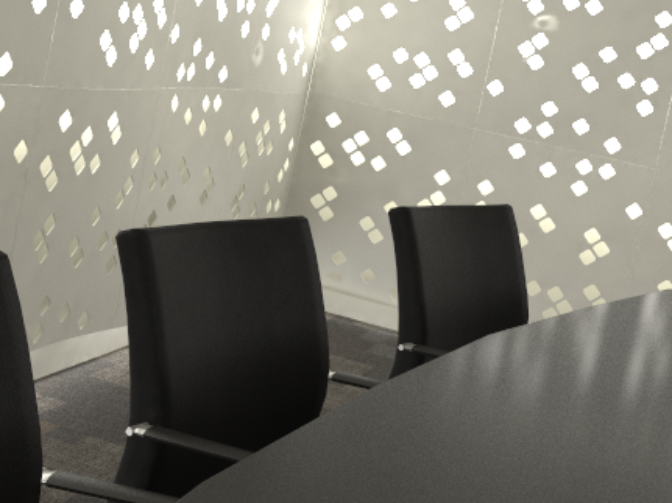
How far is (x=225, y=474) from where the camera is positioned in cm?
117

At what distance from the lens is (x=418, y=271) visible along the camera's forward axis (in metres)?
2.27

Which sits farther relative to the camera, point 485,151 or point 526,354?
point 485,151

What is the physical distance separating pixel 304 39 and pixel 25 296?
65.0 inches

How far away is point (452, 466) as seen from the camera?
1.32 metres

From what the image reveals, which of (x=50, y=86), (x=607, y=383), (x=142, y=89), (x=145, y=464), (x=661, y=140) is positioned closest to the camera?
(x=145, y=464)

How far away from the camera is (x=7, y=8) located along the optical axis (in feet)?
9.25

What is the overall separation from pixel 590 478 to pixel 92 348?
2.55 metres

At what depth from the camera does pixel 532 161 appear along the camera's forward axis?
4519 millimetres

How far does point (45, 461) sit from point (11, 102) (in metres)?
0.76

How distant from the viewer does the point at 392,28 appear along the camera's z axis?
4596 mm

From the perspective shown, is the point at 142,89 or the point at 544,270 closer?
the point at 142,89

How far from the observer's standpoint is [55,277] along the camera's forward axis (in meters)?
3.34

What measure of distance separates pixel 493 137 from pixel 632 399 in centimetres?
287

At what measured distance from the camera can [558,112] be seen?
4.47 m

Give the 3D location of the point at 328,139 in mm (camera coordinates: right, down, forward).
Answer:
(-27, -383, 4703)

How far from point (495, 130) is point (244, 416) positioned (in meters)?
2.85

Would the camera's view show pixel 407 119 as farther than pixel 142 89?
Yes

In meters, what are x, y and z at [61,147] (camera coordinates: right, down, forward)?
(-0.63, -0.24, 3.16)

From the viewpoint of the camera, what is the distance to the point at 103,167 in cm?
338

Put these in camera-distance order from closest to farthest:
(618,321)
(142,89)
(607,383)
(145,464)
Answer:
(145,464) < (607,383) < (618,321) < (142,89)

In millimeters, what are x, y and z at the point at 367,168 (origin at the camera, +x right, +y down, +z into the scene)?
(105, -280, 4670)

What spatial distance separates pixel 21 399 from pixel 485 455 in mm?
452
